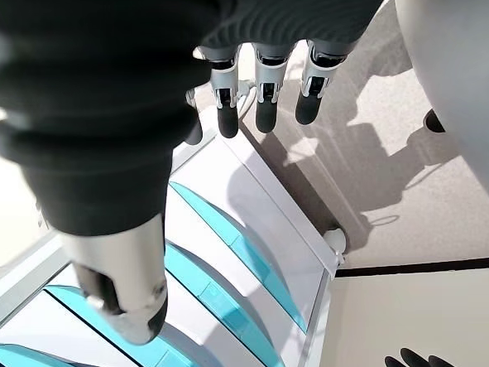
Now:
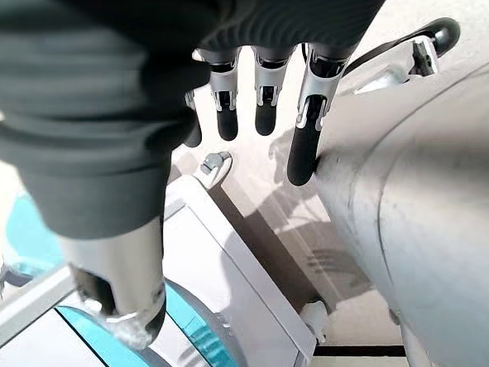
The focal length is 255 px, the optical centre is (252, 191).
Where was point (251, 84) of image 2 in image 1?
out of view
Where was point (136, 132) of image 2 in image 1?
on the gripper
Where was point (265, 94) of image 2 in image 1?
on the gripper
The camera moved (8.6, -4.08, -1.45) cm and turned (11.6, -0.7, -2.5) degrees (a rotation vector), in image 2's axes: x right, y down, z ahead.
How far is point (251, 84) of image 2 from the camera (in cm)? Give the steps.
Match in image 1: out of view, so can't triangulate
Depth by eye ≈ 62.4 cm
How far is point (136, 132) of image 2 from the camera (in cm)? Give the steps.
Match in image 1: it moves with the camera, so can't triangulate
Depth by eye ≈ 4.7 cm
